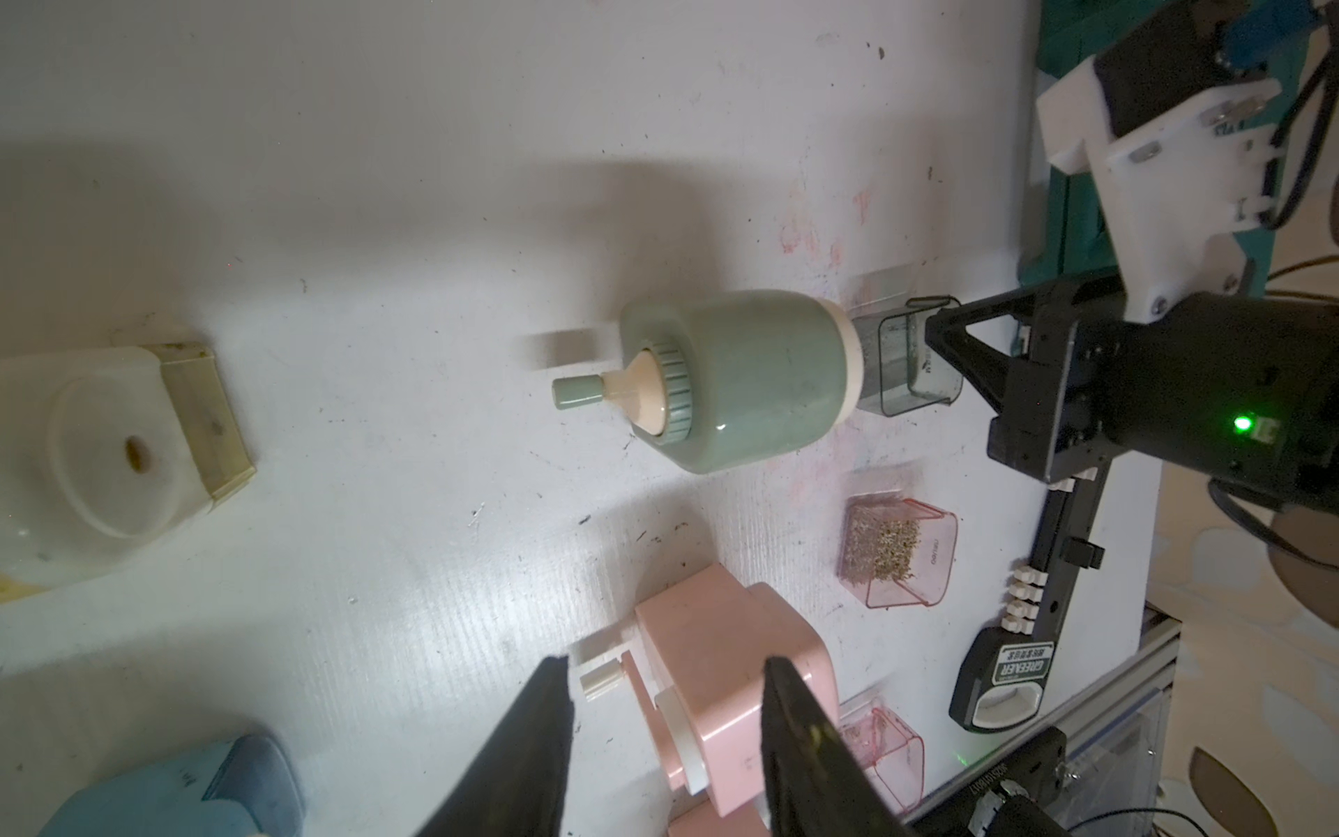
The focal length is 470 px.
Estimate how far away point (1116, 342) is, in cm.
18.0
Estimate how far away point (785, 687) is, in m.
0.08
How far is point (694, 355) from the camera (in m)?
0.14
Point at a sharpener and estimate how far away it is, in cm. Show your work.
Location: (754, 378)
Endpoints: (750, 291), (764, 457)
Span in pixels = sqrt((764 - 750)^2 + (457 - 291)^2) = 167 px
Actual span: about 5.3 cm
Depth = focal length * actual span / span in pixels = 470 * 5.3 / 167 = 14.9 cm
